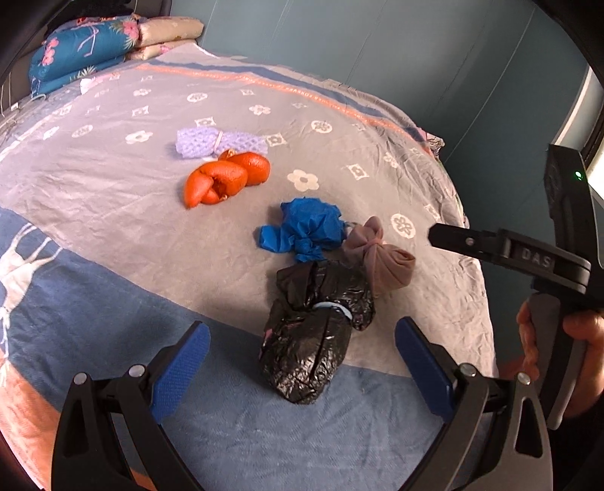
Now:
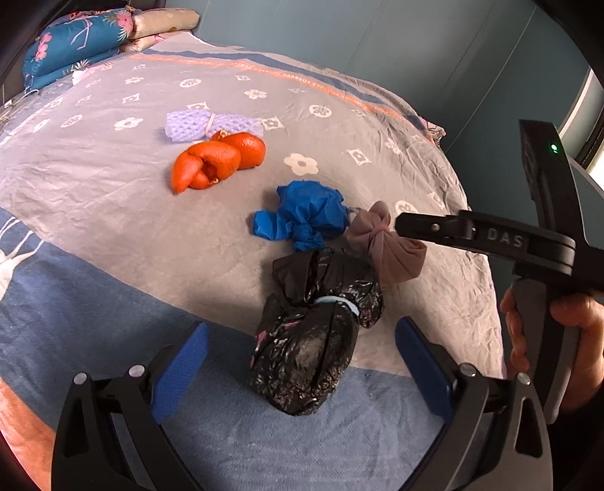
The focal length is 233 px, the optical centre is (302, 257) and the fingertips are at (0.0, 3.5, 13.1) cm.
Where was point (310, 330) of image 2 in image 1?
[309, 330]
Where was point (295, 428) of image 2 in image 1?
[295, 417]
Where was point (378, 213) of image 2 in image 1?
[372, 228]
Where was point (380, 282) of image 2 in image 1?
[373, 290]
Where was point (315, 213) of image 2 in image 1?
[314, 228]
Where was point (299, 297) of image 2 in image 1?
[300, 303]
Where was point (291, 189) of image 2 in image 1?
[294, 206]
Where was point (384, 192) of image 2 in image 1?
[381, 206]
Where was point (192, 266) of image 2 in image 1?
[206, 275]
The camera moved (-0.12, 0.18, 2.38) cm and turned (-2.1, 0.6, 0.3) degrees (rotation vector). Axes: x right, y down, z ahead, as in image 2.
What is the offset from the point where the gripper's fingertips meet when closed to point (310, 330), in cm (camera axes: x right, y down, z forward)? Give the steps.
Same point in image 1: (309, 330)
Lens distortion: too large to triangulate
Depth ≈ 11.8 cm
Right of the camera = (x - centre x) × depth / focal length = (310 - 302) × 11.8 / 233 = 0.4 cm
Down from the camera = (y - centre y) × depth / focal length = (330 - 257) × 11.8 / 233 = 3.7 cm
Offset = (right, down, depth) - fingertips = (0.4, 3.7, 11.8) - (0.0, 3.5, 13.1) = (0.4, 0.2, -1.3) cm
Between the fingers? yes
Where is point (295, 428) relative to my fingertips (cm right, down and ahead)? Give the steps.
Same point in image 1: (295, 417)
Lens distortion: too large to triangulate
Depth ≈ 11.2 cm
Right of the camera ≈ -0.4 cm
Down from the camera ≈ 10.3 cm
Offset = (right, down, depth) - fingertips = (-0.4, 10.3, 11.2) - (0.0, 3.5, 13.1) = (-0.4, 6.8, -1.9) cm
Between the fingers? no
